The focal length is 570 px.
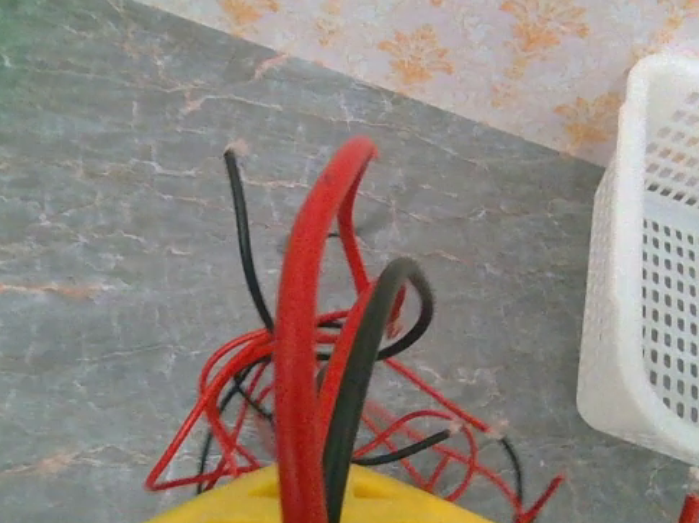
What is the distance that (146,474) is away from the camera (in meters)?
0.292

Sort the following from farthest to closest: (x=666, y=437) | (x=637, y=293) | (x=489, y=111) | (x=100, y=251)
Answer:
(x=489, y=111) > (x=100, y=251) > (x=637, y=293) > (x=666, y=437)

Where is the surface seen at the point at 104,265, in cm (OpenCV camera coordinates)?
(-15.2, 0.3, 34.3)

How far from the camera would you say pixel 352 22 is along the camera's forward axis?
1.391 ft

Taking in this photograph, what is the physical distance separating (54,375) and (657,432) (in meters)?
0.309

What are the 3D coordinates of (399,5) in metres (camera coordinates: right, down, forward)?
(0.035, -0.181, 0.403)

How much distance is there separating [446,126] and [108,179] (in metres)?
0.258

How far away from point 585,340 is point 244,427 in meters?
0.216

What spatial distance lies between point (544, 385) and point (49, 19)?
45.0 centimetres

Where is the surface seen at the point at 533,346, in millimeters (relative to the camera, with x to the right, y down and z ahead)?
(122, 56, 376)

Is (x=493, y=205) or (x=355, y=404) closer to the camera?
(x=355, y=404)

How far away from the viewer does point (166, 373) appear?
0.319 m

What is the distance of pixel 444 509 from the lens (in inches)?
2.88

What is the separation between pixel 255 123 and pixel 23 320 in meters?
0.209

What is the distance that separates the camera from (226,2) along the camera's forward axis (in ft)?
1.434

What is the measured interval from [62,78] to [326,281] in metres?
0.246

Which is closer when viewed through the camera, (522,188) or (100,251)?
(100,251)

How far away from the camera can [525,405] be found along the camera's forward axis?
355 mm

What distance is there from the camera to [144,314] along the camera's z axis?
1.093 feet

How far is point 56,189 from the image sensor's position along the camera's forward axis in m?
0.360

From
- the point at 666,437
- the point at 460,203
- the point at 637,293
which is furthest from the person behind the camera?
the point at 460,203

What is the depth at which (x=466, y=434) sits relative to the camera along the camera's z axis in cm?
33.8

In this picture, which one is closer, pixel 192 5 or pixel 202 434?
pixel 202 434
